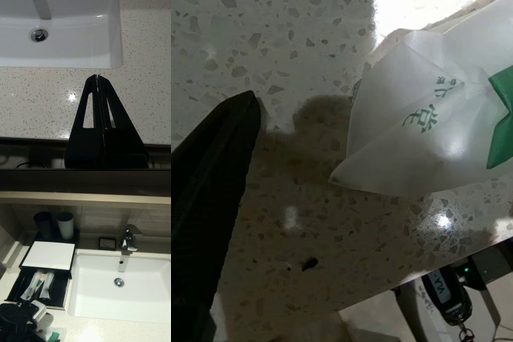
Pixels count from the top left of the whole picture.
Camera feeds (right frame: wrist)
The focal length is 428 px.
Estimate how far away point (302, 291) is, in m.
0.160
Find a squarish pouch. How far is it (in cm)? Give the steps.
Location: (467, 105)
Edges: (425, 29), (490, 179)
Span in pixels = sqrt((490 - 425)**2 + (179 - 29)**2) = 163 px
Actual span ~ 4.8 cm
Depth = focal length * actual span / span in pixels = 428 * 4.8 / 163 = 12.6 cm
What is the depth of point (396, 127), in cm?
12.1
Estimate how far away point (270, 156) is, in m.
0.144
